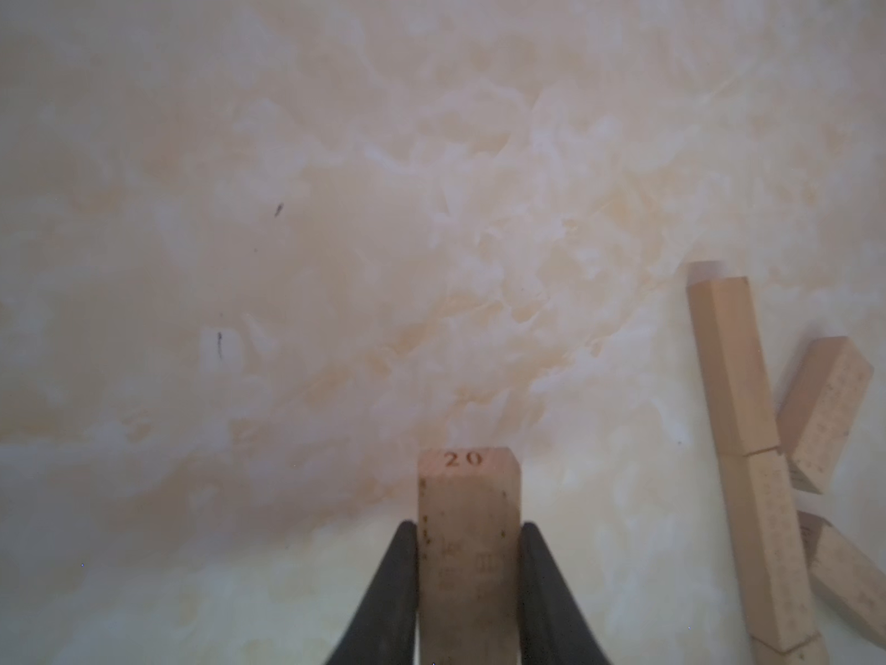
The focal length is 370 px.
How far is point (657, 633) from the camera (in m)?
0.155
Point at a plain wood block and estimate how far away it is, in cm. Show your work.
Position in the image: (825, 395)
Edges: (792, 479), (848, 338)
Apparent span = sqrt((848 - 792)^2 + (479 - 338)^2) = 152 px
Physical span: about 7.8 cm
Distance from the camera = focal length * physical span / apparent span = 370 * 7.8 / 152 = 19.0 cm
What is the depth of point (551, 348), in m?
0.158
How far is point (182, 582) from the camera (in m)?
0.112
